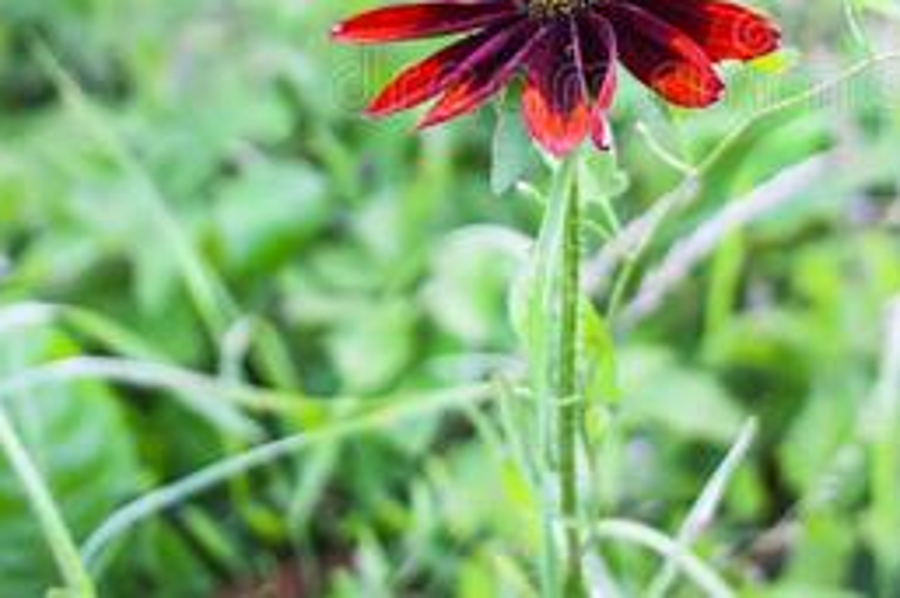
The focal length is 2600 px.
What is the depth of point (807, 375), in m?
0.654
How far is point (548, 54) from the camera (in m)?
0.438
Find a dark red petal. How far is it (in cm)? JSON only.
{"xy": [418, 22], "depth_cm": 44.3}
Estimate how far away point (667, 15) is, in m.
0.442
